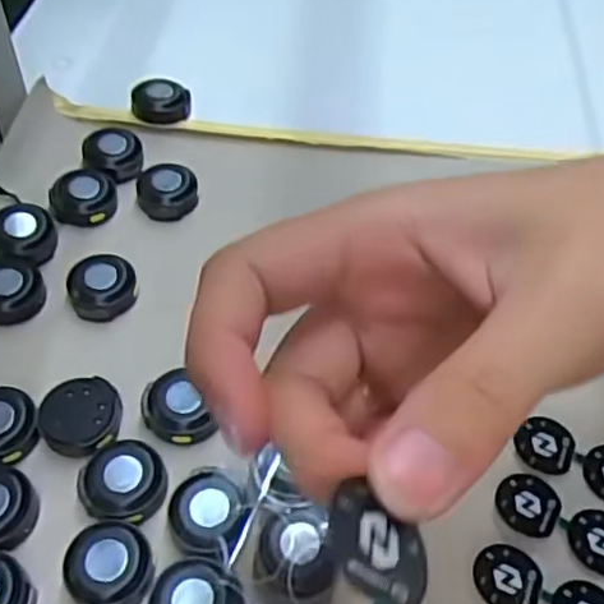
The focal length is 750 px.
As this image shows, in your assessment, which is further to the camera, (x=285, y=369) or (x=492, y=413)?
(x=285, y=369)

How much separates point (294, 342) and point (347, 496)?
0.174 feet

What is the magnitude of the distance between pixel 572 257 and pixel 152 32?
0.445 m

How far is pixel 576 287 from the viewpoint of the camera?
15.3cm

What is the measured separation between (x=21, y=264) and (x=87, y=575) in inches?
5.53

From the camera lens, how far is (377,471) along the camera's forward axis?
0.138 meters

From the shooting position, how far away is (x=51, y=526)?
0.274 m

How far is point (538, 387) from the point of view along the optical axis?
0.487ft

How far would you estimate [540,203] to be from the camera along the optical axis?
17.1 cm

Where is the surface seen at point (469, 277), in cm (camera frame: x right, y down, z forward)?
(3.8, -0.6, 17.3)

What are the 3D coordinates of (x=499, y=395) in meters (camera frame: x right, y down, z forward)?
(0.038, 0.018, 0.145)

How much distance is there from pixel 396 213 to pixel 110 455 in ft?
0.511

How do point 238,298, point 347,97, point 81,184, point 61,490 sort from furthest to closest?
point 347,97
point 81,184
point 61,490
point 238,298

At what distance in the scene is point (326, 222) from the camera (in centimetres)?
17.1

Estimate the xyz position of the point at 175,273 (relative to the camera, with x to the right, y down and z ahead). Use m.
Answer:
(-0.060, -0.013, 0.358)

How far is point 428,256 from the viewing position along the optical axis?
0.173 meters

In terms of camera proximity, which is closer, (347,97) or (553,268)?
(553,268)

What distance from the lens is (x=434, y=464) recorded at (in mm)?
140

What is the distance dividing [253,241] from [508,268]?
5.8 centimetres

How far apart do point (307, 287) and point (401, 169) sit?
0.242 m

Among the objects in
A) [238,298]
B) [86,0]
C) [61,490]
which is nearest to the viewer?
[238,298]

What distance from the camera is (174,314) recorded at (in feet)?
1.159

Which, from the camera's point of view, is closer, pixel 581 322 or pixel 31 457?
pixel 581 322
